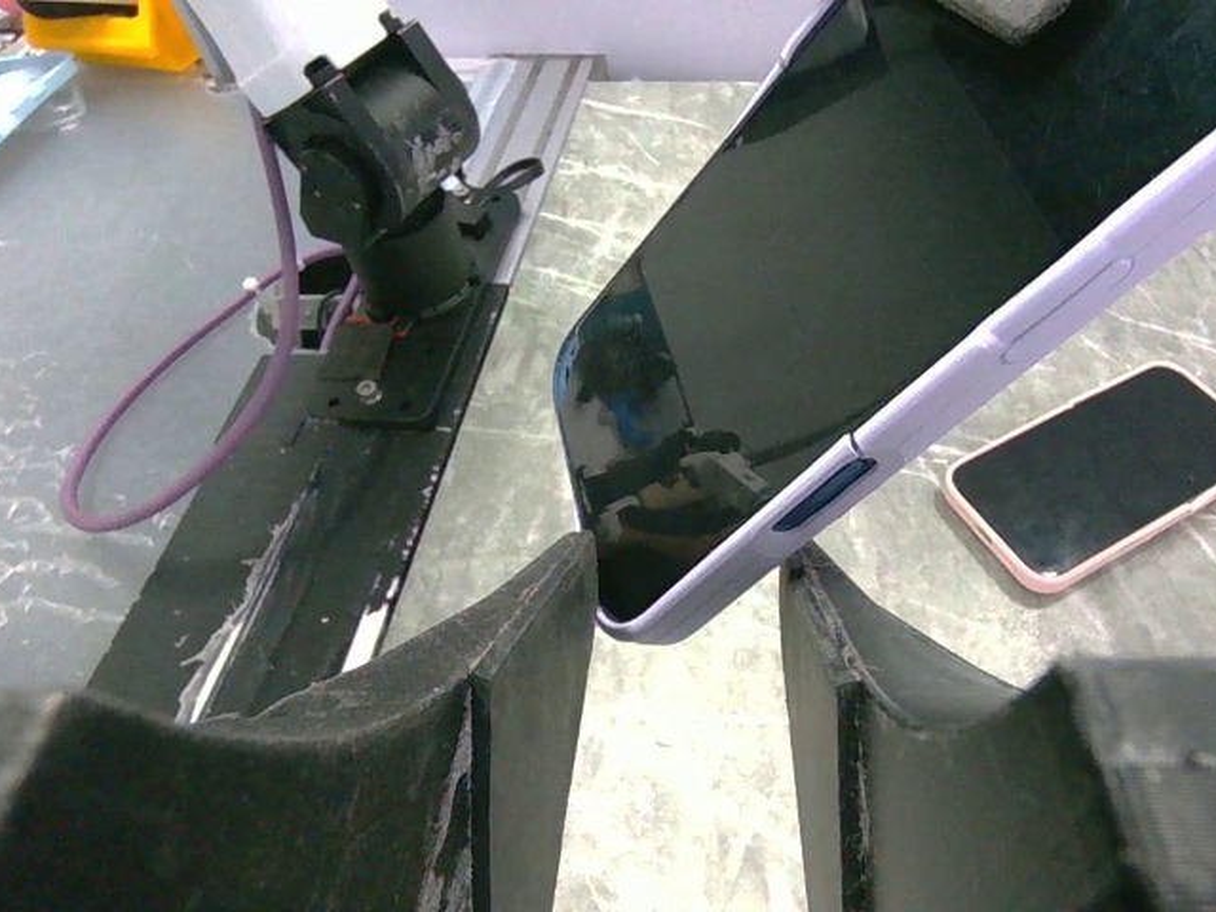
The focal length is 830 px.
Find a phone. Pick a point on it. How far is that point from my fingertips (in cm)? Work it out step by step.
Where the fingertips would meet: pixel (689, 556), depth ≈ 14.9 cm
Phone: pixel (1078, 485), depth ≈ 38.1 cm
Forward = object depth - fingertip depth = 38.1 - 14.9 = 23.2 cm
Right of the fingertips ≈ 17.1 cm
Down from the fingertips ≈ -0.3 cm
Distance = √(forward² + right² + down²) = √(23.2² + 17.1² + (-0.3)²) = 28.8 cm
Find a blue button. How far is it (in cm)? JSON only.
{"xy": [859, 466], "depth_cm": 10.9}
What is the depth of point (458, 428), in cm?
43.6
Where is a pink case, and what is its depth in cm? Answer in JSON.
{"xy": [1045, 584], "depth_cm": 35.3}
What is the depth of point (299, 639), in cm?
36.1
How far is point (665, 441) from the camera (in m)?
0.138
